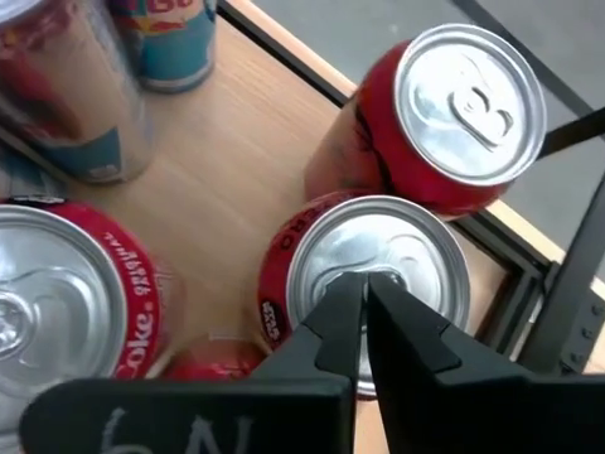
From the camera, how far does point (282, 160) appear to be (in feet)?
0.784

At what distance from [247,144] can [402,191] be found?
131mm

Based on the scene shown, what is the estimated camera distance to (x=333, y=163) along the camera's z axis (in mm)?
167

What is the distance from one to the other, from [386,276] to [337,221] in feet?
0.066

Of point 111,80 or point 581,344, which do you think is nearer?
point 111,80

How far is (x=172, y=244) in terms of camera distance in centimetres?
22.1

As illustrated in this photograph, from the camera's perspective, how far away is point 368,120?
0.129 metres

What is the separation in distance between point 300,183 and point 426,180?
0.124 meters

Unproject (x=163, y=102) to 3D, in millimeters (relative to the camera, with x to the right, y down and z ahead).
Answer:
(-76, -68, 229)

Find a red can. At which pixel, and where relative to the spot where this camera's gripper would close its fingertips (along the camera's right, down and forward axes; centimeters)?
(369, 265), offset (0.1, -0.7, 0.1)

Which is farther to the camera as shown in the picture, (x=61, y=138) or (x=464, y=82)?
(x=61, y=138)

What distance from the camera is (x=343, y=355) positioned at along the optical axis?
6.4 cm

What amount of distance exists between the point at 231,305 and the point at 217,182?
68 millimetres

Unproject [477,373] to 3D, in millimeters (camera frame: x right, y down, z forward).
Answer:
(25, 21, 57)

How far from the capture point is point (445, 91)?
4.72 inches

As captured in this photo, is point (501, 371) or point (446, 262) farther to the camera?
point (446, 262)

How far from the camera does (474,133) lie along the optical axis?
119 millimetres

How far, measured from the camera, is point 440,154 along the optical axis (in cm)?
11.7
